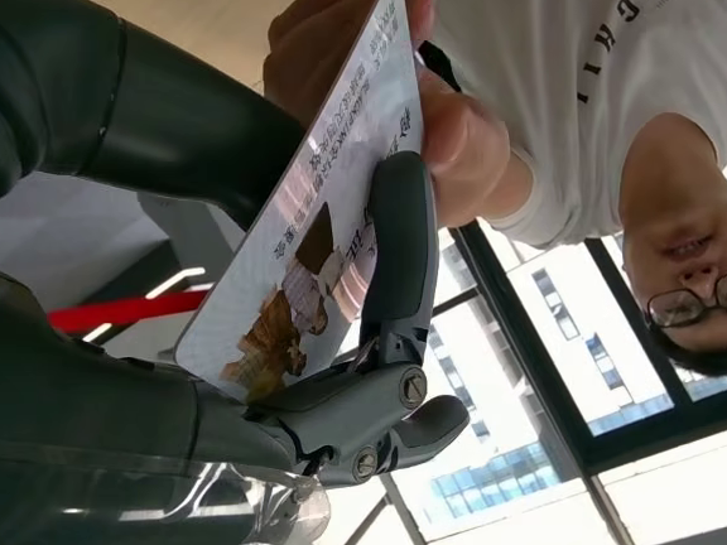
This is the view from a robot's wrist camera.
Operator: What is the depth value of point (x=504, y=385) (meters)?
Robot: About 3.874 meters.
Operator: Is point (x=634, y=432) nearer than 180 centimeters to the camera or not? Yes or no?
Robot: No.
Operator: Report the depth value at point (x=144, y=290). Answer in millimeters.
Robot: About 3435 millimeters.
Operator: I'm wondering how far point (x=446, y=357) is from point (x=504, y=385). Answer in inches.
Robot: About 18.0 inches.
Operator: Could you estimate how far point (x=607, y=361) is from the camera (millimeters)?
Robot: About 3524 millimeters.
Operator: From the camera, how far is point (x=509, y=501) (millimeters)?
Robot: About 3908 millimeters.
